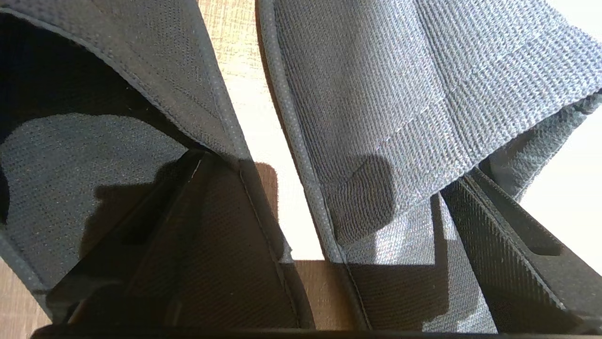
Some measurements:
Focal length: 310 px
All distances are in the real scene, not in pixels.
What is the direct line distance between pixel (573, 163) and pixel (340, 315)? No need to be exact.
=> 14cm
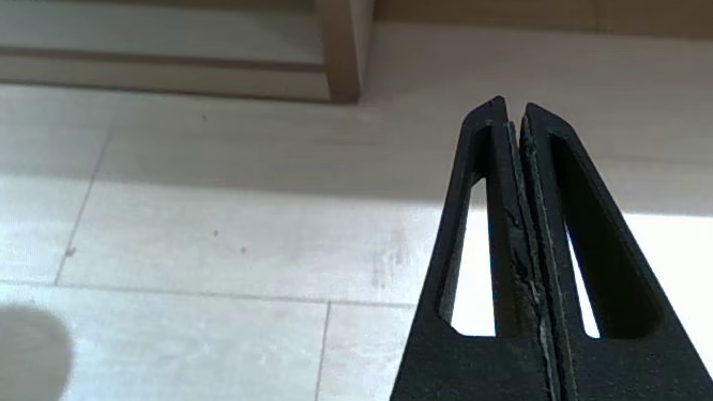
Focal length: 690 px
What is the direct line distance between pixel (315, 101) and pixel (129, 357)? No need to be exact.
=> 34cm
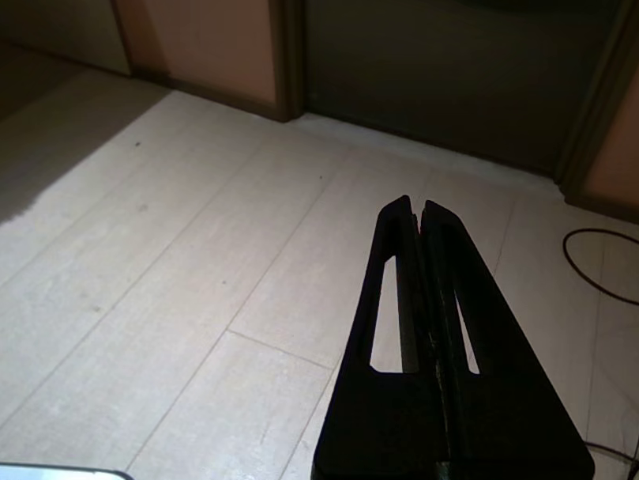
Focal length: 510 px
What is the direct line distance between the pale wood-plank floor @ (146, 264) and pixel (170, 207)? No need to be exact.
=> 15cm
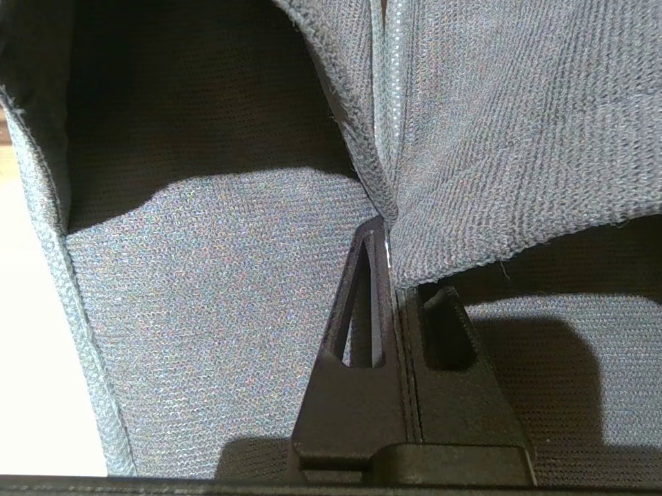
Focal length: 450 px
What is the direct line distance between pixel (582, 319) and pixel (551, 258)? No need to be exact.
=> 3cm
